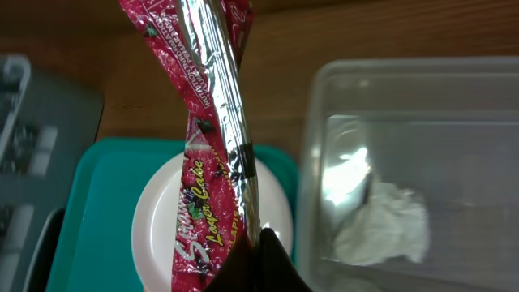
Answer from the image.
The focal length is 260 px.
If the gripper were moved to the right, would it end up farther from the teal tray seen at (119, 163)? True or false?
true
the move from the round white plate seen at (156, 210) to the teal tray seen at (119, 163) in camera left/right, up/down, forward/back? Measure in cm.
left by 6.3, up by 5.2, forward by 3.9
